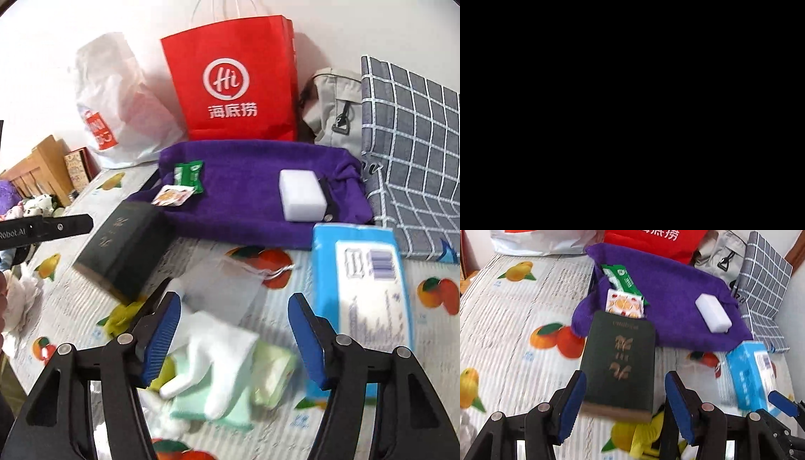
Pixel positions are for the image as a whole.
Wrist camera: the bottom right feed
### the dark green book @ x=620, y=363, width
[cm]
7.6 cm

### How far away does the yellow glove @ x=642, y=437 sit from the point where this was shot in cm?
16.8 cm

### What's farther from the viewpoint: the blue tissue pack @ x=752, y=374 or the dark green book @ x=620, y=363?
the blue tissue pack

